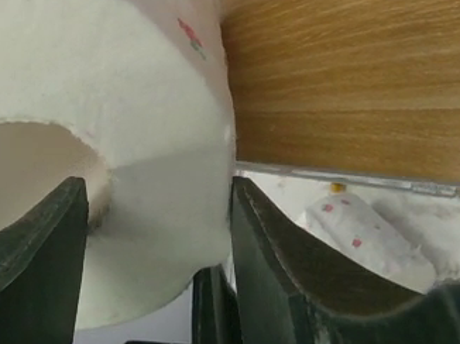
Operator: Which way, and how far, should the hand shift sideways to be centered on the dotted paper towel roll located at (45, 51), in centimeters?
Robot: 2.3 cm to the left.
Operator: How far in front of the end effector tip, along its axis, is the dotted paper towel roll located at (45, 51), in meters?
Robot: I'd say 0.005 m.
